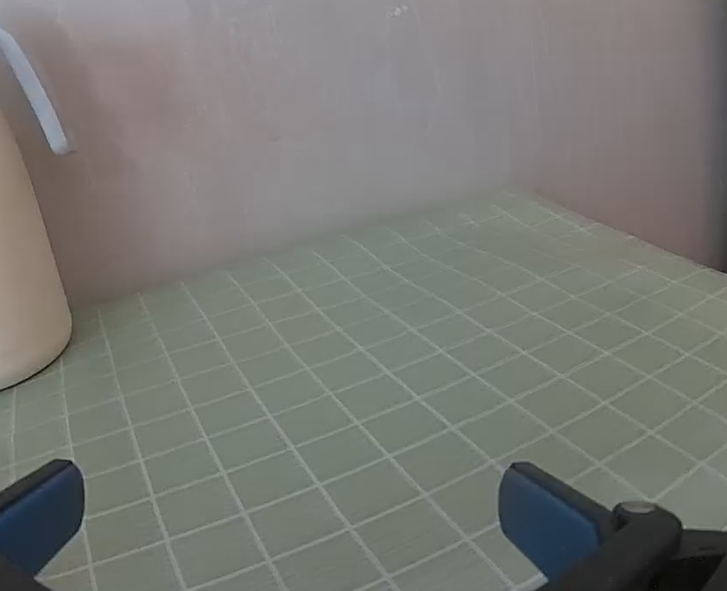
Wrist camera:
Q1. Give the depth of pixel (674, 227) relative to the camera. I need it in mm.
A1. 826 millimetres.

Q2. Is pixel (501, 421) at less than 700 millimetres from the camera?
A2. Yes.

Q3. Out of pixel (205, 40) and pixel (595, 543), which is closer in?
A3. Pixel (595, 543).

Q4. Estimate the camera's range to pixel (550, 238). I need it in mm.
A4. 521 millimetres.

